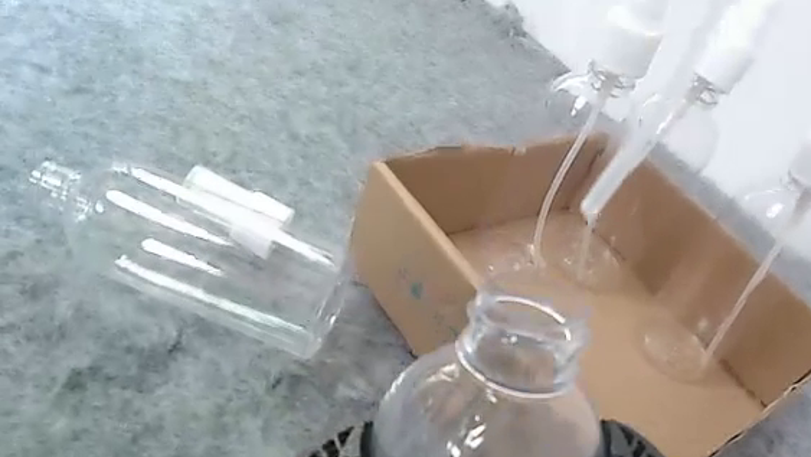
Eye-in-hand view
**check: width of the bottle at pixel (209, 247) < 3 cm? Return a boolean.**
false

